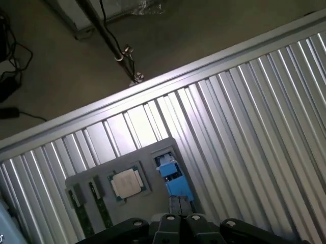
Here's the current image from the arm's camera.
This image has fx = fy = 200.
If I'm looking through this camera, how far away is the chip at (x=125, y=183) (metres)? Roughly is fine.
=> 0.33 metres from the camera.
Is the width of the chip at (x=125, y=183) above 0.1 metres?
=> nope
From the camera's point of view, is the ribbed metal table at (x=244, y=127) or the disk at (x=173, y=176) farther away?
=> That would be the ribbed metal table.
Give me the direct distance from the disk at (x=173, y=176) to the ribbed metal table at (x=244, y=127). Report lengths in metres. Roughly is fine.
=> It comes to 0.21 metres.
